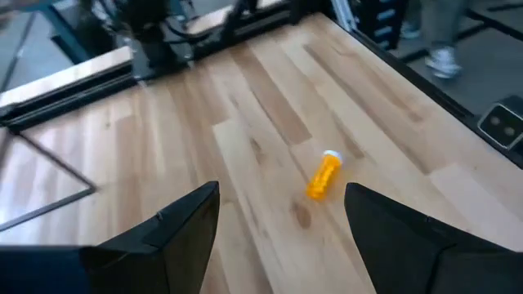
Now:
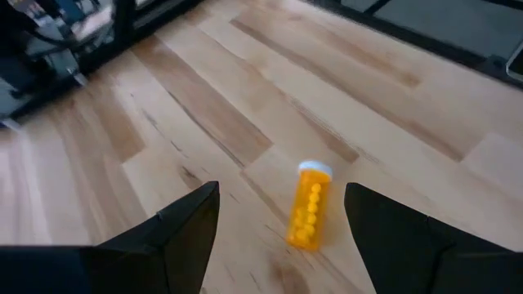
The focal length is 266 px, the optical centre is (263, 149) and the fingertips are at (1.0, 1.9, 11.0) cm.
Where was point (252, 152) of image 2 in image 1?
[297, 138]
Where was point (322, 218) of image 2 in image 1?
[330, 185]
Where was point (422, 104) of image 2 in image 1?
[418, 136]
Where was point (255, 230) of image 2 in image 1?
[288, 183]
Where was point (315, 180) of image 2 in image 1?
[331, 163]
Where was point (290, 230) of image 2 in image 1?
[308, 187]
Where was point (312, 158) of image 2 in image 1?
[333, 150]
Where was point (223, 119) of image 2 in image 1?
[283, 114]
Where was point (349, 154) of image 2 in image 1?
[358, 154]
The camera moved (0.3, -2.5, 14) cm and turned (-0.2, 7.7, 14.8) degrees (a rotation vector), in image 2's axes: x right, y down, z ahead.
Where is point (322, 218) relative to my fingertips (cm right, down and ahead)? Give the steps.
In image 1: (330, 185)
Lens distortion: small
Corrected for the turn = (330, 185) rotated by (0.2, -7.7, -14.8) degrees = (300, 170)
Shift in y = 170 - 218 = -48 px
Pixels from centre = 170 - 149 = 21 px
Depth = (focal length × move down - pixels from centre × move ahead) / shift = (266 × (-2.5) - 21 × 14) / (-48) = (-665 - 294) / (-48) = -959 / (-48) = 20.0 cm
Right of the camera = (x - centre x) × depth / focal length = (322 - 263) × 20.0 / 266 = 4.4 cm
Down from the camera = (y - centre y) × depth / focal length = (218 - 149) × 20.0 / 266 = 5.2 cm
From the fingertips = (right, down, depth) - fingertips = (4.4, 5.2, 20.0) - (1.0, 1.9, 11.0) = (3.4, 3.3, 9.0) cm
If I closed now, would that point be between the fingertips? no
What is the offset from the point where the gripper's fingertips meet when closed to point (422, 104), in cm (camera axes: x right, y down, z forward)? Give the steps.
In image 1: (418, 136)
Lens distortion: small
Corrected for the turn = (418, 136) rotated by (0.2, -7.7, -14.8) degrees = (366, 104)
Shift in x = 366 - 422 = -56 px
Pixels from centre = 366 - 263 = 103 px
Depth = (focal length × move right - pixels from centre × move ahead) / shift = (266 × 0.3 - 103 × 14) / (-56) = (79.8 - 1442) / (-56) = -1362.2 / (-56) = 24.3 cm
Right of the camera ≈ 14.8 cm
Down from the camera ≈ -4.2 cm
From the fingertips = (right, down, depth) - fingertips = (14.8, -4.2, 24.3) - (1.0, 1.9, 11.0) = (13.8, -6.1, 13.3) cm
If I closed now, would that point be between the fingertips? no
